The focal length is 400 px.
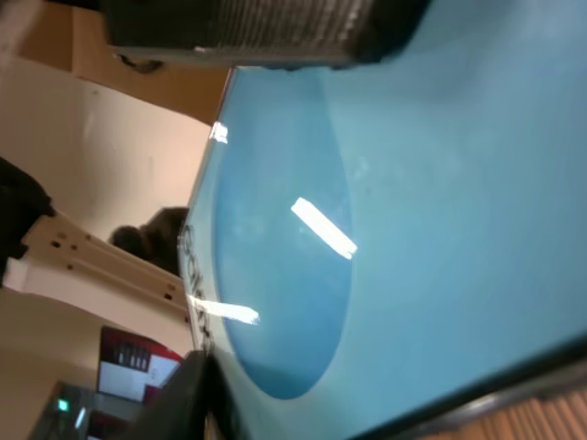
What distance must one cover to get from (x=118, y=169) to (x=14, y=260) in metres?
2.338

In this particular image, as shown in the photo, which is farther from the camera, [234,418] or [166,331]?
[166,331]

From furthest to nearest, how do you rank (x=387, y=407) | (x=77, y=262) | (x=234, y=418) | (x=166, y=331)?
(x=166, y=331), (x=77, y=262), (x=234, y=418), (x=387, y=407)

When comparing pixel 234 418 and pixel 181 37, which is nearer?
pixel 181 37

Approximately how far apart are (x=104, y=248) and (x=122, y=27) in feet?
1.002

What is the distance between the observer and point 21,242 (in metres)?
0.292

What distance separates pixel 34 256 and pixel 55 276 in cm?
2.3

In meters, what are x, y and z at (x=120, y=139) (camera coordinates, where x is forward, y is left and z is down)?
(2.357, 1.068, -0.494)

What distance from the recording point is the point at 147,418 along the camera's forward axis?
5.9 centimetres

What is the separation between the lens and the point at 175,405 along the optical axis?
0.210 feet

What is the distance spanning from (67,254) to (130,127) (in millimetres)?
2256

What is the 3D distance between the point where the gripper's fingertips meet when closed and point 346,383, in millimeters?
43

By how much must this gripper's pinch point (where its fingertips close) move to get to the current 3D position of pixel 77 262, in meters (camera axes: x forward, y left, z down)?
(0.218, 0.170, 0.000)

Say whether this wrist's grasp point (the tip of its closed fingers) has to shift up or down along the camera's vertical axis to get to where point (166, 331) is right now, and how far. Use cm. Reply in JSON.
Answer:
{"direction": "down", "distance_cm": 6.4}

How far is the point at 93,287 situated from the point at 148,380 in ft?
5.066

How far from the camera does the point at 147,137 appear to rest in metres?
2.360

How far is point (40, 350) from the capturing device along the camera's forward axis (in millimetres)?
3238

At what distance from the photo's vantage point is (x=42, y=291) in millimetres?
308

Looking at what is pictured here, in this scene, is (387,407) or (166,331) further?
(166,331)

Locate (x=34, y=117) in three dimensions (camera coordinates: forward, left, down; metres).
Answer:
(2.268, 1.572, -0.622)

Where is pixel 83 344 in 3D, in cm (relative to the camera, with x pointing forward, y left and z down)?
(322.4, 178.7, 105.9)

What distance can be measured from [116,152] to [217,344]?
2571 millimetres

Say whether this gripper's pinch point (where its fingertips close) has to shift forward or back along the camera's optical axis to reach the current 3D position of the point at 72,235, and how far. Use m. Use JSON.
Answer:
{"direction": "forward", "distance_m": 0.227}

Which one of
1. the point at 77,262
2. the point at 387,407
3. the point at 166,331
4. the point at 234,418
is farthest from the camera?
the point at 166,331

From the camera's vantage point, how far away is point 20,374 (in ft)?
11.042

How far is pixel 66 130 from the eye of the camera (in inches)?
91.02

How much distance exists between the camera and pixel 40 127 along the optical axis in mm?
2293
